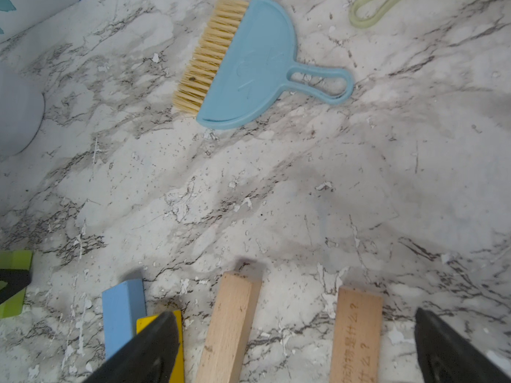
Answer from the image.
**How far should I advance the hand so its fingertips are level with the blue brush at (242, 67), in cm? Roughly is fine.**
About 17 cm along the axis.

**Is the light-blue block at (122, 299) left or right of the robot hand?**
I'm going with left.

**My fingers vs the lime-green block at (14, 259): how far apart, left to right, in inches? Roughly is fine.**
I'd say 11 in left.

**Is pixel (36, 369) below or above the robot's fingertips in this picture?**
Pixel (36, 369) appears below the robot's fingertips in the picture.

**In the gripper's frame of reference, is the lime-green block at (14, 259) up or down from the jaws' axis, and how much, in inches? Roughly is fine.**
Move the gripper 3 in down.

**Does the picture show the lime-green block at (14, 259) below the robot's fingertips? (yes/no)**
No.

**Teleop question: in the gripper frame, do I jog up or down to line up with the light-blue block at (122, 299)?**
The gripper should go down.

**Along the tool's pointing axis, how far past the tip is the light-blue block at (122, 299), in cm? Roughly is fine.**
Still 7 cm.

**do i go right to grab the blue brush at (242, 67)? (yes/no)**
No

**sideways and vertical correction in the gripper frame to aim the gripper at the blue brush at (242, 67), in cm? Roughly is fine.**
It's 4 cm left and 8 cm up.

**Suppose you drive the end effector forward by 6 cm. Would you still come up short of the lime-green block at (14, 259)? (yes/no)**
Yes

